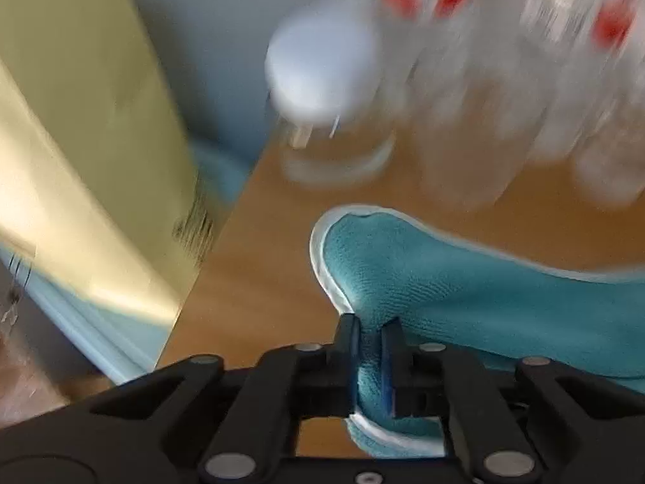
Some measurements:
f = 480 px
(1) Determine the distance from the small jar at column 323, row 61 to the yellow paper bag at column 22, row 90.
A. 217 millimeters
B. 150 millimeters
Solution: B
(2) Could you estimate how far the yellow paper bag at column 22, row 90 is from the camera?
A. 312 millimeters
B. 172 millimeters
C. 52 millimeters
D. 94 millimeters
Solution: B
(3) How far does the small jar at column 323, row 61 lie from the point of view of this shot?
A. 863 millimeters
B. 227 millimeters
C. 443 millimeters
D. 1683 millimeters
Solution: B
(4) To grasp the small jar at column 323, row 61, what opening width is needed?
A. 209 millimeters
B. 57 millimeters
C. 109 millimeters
D. 30 millimeters
Solution: B
